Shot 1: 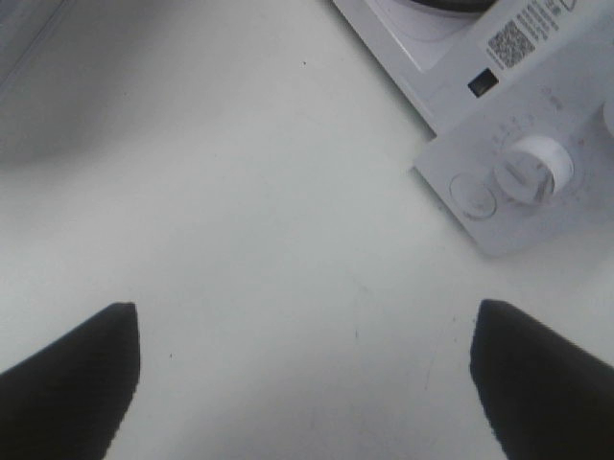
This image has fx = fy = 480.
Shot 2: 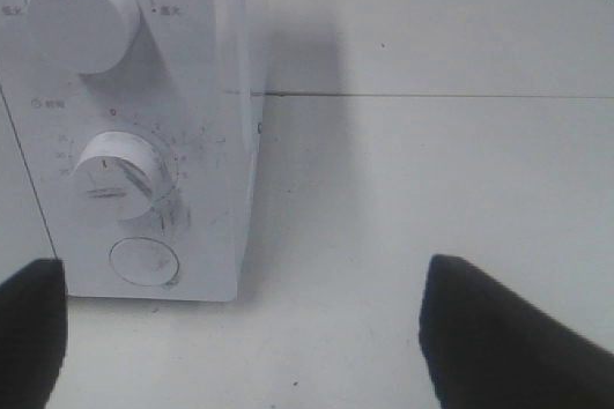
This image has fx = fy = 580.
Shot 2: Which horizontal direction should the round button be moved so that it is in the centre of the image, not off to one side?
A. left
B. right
B.
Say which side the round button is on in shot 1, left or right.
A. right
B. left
A.
